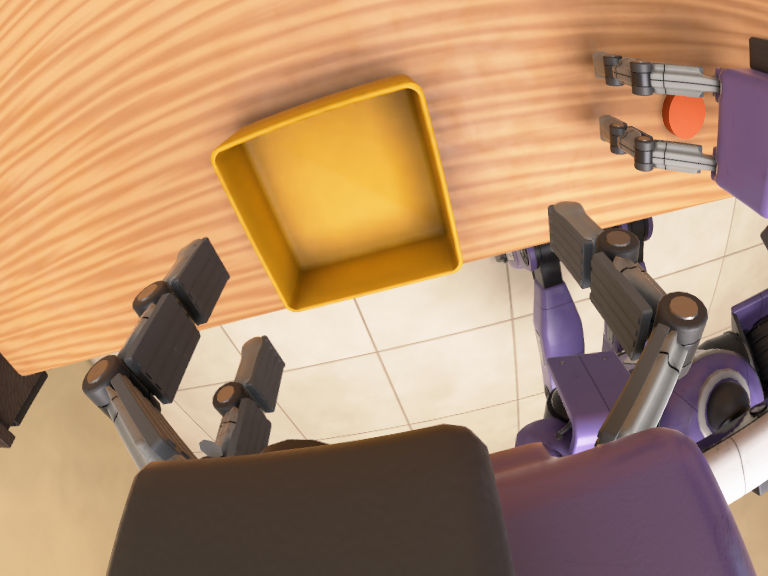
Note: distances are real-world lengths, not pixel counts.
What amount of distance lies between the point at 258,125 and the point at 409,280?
0.540 ft

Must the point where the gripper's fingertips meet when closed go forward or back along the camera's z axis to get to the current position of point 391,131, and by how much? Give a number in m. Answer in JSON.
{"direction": "forward", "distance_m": 0.140}

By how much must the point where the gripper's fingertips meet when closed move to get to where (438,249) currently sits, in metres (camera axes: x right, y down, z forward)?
(0.043, -0.025, 0.177)

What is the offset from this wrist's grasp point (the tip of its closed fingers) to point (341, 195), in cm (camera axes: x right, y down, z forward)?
(-4.0, -7.1, 17.2)

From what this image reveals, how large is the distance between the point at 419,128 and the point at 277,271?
162 millimetres

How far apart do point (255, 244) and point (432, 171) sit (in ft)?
0.502

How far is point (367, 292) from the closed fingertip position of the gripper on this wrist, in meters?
0.159

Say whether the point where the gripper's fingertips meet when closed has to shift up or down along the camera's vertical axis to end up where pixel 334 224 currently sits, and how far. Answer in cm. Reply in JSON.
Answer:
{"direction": "up", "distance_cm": 4.8}

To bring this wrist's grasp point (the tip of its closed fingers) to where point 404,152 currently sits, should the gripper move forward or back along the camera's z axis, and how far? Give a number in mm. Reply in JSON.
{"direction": "forward", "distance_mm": 151}

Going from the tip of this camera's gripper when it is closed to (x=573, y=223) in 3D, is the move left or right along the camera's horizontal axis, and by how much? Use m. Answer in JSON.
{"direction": "right", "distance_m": 0.062}

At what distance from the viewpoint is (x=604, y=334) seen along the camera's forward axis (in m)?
0.894

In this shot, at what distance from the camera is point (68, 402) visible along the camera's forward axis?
4.449 ft

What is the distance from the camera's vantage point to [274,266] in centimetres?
30.8

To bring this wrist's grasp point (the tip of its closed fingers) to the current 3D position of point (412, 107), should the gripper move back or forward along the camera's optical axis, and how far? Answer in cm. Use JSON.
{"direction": "forward", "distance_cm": 12.8}

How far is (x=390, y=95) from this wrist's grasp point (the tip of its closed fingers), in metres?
0.186

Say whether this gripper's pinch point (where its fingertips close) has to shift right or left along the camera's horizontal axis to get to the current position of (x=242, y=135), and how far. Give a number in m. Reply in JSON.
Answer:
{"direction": "left", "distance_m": 0.099}

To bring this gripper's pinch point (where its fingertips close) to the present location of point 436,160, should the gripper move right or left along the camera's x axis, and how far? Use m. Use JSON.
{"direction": "right", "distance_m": 0.031}

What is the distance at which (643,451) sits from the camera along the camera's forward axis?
3.6cm

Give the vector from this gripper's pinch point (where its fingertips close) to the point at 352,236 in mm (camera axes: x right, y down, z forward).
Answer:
(-32, -38, 196)

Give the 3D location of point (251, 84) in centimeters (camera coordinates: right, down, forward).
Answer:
(-10.5, -16.1, 26.8)
